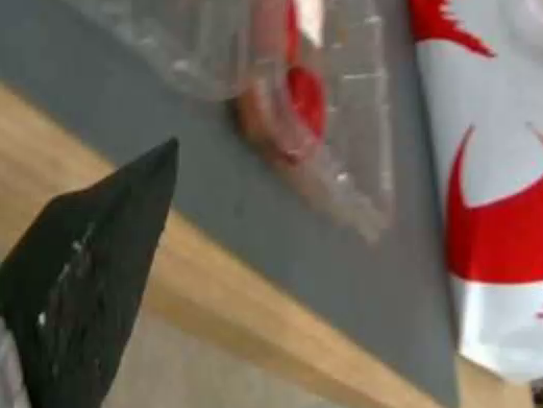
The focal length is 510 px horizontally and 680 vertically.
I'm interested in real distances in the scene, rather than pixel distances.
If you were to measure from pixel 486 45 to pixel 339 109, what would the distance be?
20.3 cm

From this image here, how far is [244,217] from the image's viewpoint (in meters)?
0.19

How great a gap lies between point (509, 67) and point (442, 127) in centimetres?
6.8

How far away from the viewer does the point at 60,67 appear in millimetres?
140

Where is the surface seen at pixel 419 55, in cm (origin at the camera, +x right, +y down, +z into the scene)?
(13.8, -10.3, 45.6)

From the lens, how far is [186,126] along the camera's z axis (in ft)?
0.58

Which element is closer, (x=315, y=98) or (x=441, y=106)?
(x=315, y=98)

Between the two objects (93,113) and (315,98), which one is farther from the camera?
(315,98)

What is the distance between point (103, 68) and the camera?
5.98 inches

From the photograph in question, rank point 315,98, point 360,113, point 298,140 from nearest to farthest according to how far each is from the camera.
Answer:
point 298,140
point 315,98
point 360,113

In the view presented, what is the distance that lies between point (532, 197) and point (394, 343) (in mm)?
148

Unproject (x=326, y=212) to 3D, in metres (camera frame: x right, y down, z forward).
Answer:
(0.026, 0.003, 0.233)

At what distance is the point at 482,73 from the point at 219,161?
0.939 ft

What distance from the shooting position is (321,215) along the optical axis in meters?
0.24

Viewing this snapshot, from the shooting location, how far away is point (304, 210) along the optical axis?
23.1 centimetres

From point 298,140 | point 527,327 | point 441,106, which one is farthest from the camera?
point 441,106

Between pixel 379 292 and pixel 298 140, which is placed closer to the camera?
pixel 298 140

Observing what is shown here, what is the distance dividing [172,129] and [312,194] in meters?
0.07

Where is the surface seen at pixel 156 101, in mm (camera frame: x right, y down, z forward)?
(-36, -25, 167)

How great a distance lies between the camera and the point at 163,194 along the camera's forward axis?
4.70 inches

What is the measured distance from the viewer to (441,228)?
413 mm

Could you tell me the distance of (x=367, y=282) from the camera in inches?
10.74
